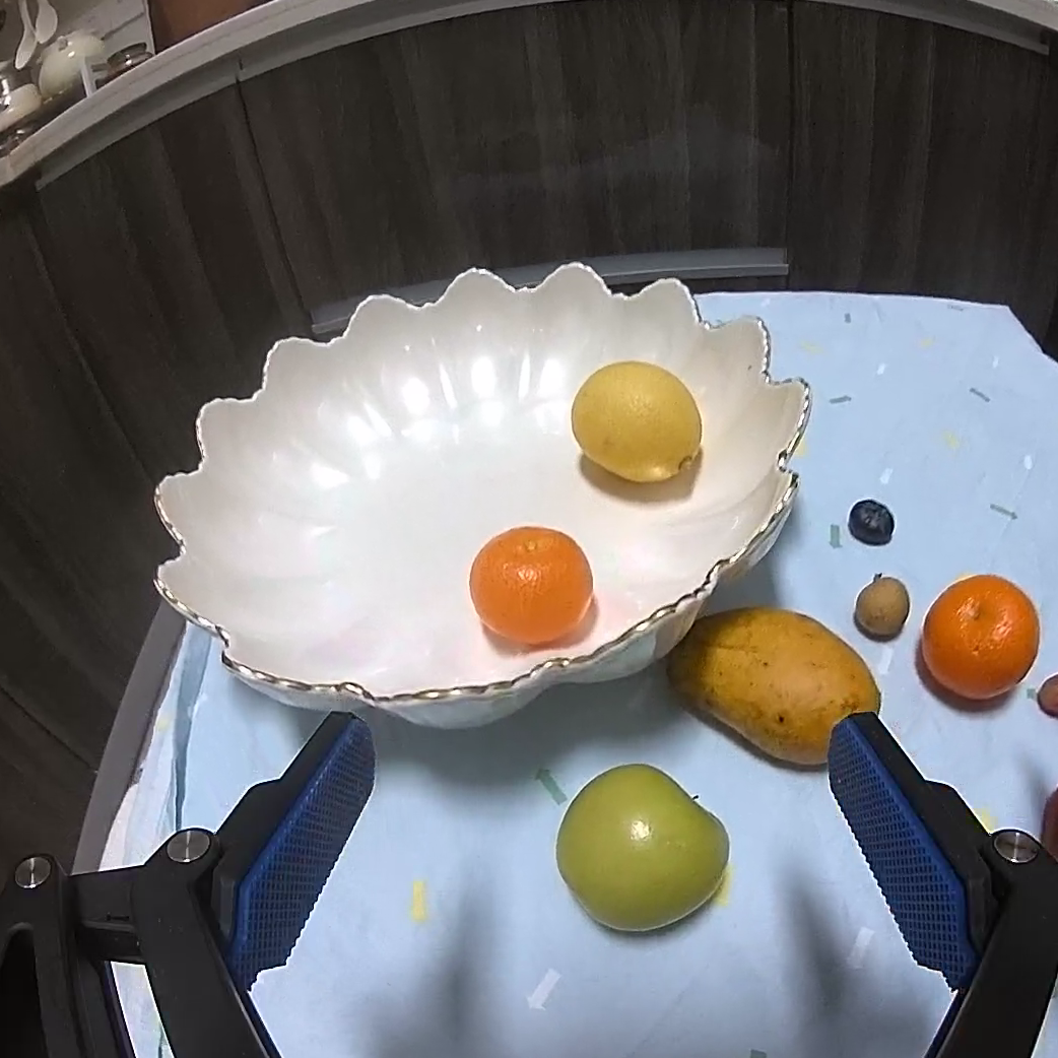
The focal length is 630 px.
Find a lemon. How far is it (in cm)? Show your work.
Pixel: (637, 419)
Opposite edges: (571, 422), (702, 422)
Span in the image = 702 - 571 = 131 px
Physical span ≈ 5.8 cm
Depth = focal length × physical span / span in the image = 630 × 5.8 / 131 = 27.9 cm
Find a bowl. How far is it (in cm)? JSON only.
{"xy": [325, 509], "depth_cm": 29.7}
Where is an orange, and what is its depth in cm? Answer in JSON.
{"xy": [530, 585], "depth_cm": 21.4}
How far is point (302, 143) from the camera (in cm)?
51.7
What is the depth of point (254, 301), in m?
0.64
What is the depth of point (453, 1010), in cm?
14.7
